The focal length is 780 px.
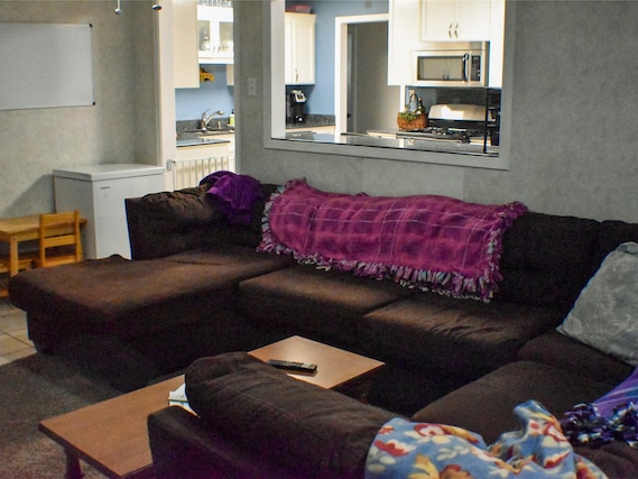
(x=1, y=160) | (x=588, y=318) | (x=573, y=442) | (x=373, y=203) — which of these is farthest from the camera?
(x=1, y=160)

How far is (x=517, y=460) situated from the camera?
1.33m

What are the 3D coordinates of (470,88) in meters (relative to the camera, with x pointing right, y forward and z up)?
(1.40, 7.15, 1.40)

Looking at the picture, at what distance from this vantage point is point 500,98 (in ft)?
13.3

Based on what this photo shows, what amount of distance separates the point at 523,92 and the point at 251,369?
8.30 feet

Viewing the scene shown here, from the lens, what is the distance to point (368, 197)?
422 centimetres

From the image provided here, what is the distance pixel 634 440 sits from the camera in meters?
1.52

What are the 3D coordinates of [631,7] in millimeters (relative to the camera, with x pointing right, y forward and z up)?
(1349, 3334, 1001)

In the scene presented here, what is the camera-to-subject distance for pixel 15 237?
4.84 meters

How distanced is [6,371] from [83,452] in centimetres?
191

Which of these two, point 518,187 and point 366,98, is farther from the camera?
point 366,98

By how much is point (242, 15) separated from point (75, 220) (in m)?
1.69

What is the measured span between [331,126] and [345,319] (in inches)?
220

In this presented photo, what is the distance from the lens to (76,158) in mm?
5671

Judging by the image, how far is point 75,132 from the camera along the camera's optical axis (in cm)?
564

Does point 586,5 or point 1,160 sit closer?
point 586,5

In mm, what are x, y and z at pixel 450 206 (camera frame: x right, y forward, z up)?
(637, 3765, 158)

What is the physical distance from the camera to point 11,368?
393 centimetres

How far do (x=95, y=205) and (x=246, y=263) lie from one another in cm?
164

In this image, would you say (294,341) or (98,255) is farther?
(98,255)

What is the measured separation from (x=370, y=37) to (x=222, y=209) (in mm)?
4668

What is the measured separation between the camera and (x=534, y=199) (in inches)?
147

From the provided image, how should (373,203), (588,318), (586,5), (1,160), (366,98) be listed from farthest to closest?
(366,98) > (1,160) > (373,203) > (586,5) > (588,318)
